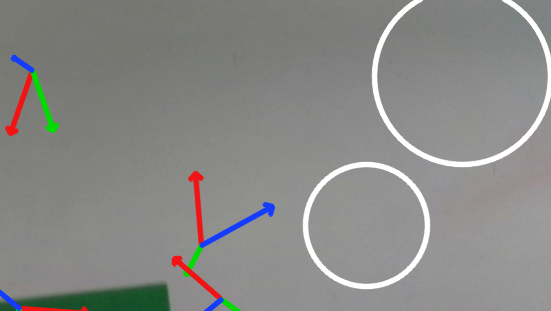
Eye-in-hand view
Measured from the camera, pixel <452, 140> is 25.4 cm away.
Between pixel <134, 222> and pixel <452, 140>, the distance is 11.3 cm.
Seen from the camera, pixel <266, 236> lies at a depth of 24.4 cm.
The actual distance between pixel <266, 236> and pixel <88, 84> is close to 8.2 cm.
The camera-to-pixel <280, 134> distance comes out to 25.0 cm.
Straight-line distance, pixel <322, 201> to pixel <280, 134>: 2.8 cm.
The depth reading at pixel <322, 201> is 24.8 cm.
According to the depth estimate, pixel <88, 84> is 24.7 cm from the camera.
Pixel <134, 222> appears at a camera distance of 24.1 cm.
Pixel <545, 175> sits 25.5 cm from the camera.
